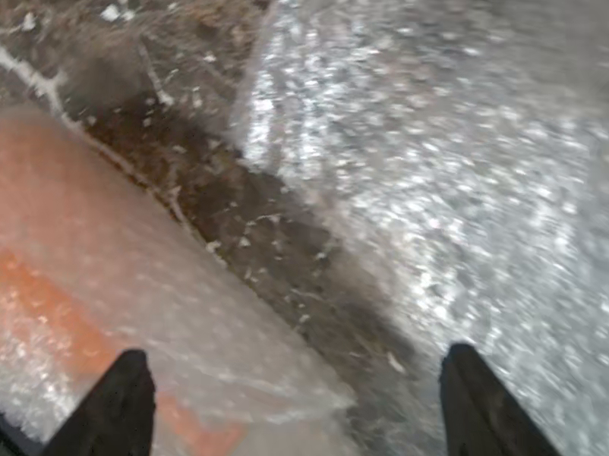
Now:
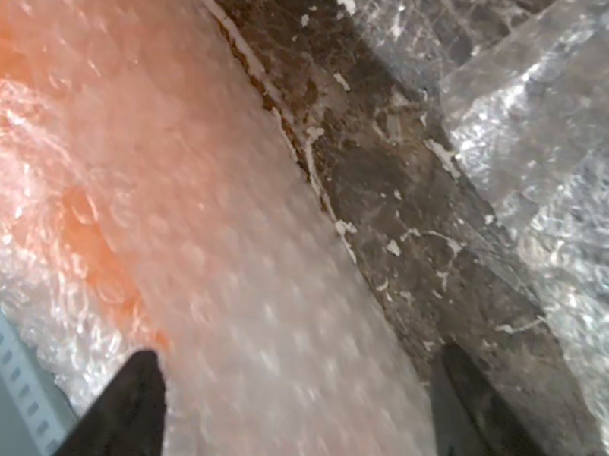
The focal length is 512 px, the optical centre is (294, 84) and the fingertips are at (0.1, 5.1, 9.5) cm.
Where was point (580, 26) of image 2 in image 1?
[268, 50]
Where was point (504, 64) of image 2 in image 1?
[246, 91]
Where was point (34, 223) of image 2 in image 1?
out of view
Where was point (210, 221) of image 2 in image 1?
[93, 249]
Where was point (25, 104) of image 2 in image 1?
out of view
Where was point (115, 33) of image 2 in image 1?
[14, 157]
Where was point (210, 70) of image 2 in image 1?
[86, 166]
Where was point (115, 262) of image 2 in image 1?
[38, 281]
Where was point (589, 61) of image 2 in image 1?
[279, 67]
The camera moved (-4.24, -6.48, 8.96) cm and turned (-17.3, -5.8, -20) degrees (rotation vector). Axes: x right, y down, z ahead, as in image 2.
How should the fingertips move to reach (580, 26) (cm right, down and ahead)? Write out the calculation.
Same point in image 1: (268, 50)
Lens distortion: small
Corrected for the turn = (268, 50) rotated by (17.3, 5.8, 20) degrees = (362, -109)
Disparity in x = 362 - 580 = -218 px
Pixels from centre = 362 - 294 = 68 px
Depth = (focal length * move right - pixels from centre * move ahead) / disparity = (512 * (-4.24) - 68 * 8.96) / (-218) = (-2170.88 - 609.28) / (-218) = -2780.16 / (-218) = 12.8 cm
Right of the camera = (x - centre x) * depth / focal length = (580 - 294) * 12.8 / 512 = 7.2 cm
Down from the camera = (y - centre y) * depth / focal length = (26 - 84) * 12.8 / 512 = -1.5 cm
From the fingertips = (right, down, depth) - fingertips = (7.2, -1.5, 12.8) - (0.1, 5.1, 9.5) = (7.1, -6.6, 3.3) cm
Would closing now pinch that exact spot? no
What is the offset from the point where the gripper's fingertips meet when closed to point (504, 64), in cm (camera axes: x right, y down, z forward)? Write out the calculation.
Same point in image 1: (246, 91)
Lens distortion: small
Corrected for the turn = (246, 91) rotated by (17.3, 5.8, 20) degrees = (325, -73)
Disparity in x = 325 - 504 = -179 px
Pixels from centre = 325 - 294 = 31 px
Depth = (focal length * move right - pixels from centre * move ahead) / disparity = (512 * (-4.24) - 31 * 8.96) / (-179) = (-2170.88 - 277.76) / (-179) = -2448.64 / (-179) = 13.7 cm
Right of the camera = (x - centre x) * depth / focal length = (504 - 294) * 13.7 / 512 = 5.6 cm
Down from the camera = (y - centre y) * depth / focal length = (64 - 84) * 13.7 / 512 = -0.5 cm
From the fingertips = (right, down, depth) - fingertips = (5.6, -0.5, 13.7) - (0.1, 5.1, 9.5) = (5.5, -5.6, 4.2) cm
Would closing now pinch that exact spot? no
